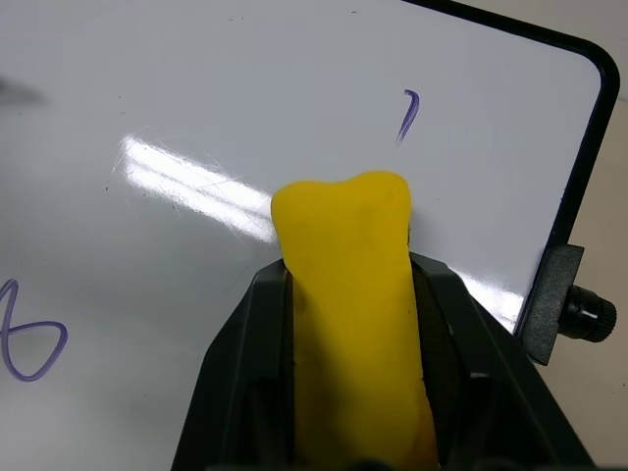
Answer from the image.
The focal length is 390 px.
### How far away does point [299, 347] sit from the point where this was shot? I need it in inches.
3.3 inches

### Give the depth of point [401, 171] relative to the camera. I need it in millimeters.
119 millimeters

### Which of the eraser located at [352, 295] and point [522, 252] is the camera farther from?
point [522, 252]

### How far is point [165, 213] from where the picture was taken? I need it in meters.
0.121 meters

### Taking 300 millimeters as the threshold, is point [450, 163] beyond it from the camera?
no

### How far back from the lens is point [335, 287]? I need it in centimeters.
8.7 centimeters

